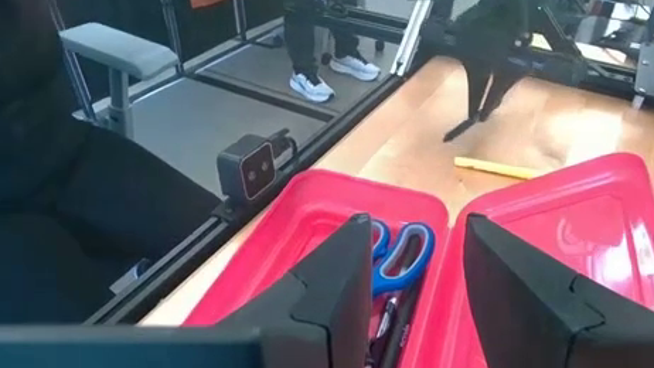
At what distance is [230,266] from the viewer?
0.322m

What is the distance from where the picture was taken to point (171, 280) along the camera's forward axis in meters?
0.363

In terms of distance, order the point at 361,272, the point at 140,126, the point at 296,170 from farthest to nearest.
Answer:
the point at 140,126 → the point at 296,170 → the point at 361,272

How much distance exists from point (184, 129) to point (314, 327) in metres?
2.012

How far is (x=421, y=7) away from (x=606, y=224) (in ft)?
1.587

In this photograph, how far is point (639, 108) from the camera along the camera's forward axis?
57.8 centimetres

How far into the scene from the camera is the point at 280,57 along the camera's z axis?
2.614 metres

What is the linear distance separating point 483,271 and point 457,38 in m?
0.438

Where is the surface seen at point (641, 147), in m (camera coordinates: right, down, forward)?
(0.371, -0.042, 0.504)

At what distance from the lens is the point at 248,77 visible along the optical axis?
239.6cm

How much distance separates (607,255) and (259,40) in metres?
2.784

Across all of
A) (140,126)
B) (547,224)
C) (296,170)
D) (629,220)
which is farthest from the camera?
(140,126)

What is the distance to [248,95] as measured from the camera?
2.228 metres

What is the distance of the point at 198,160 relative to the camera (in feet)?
5.852

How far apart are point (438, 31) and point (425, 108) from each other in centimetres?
18.3

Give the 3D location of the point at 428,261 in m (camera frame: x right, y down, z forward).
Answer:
(0.076, 0.057, 0.340)

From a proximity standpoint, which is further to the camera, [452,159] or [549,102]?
[549,102]

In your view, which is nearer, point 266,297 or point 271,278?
point 266,297

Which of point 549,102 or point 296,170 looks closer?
point 296,170

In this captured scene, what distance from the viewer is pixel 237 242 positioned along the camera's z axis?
0.397m

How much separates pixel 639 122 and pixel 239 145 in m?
0.497

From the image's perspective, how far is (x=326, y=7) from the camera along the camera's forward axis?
0.790 metres

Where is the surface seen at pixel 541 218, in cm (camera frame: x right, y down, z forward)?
(15.5, 2.5, 32.0)
